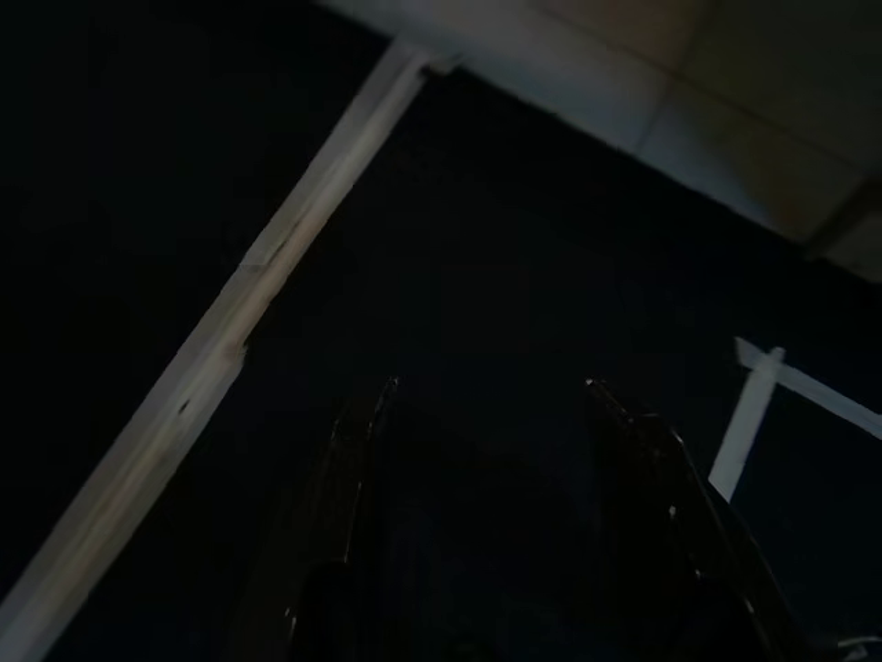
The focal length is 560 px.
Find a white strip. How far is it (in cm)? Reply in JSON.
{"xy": [124, 486], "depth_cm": 55.4}
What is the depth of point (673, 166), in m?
0.785
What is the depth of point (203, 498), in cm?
56.2
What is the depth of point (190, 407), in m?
0.587
